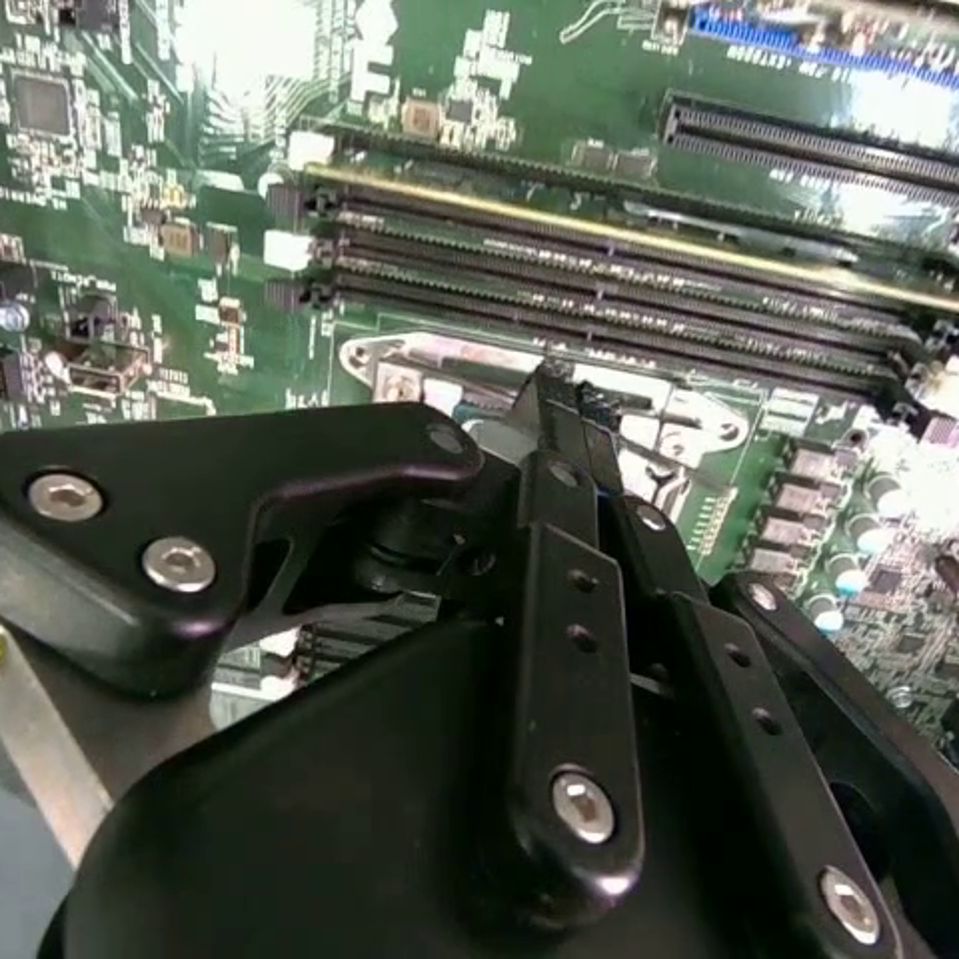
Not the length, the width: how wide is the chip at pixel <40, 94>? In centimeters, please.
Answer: Roughly 1.2 cm
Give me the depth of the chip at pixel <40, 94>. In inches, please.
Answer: Roughly 6.7 in
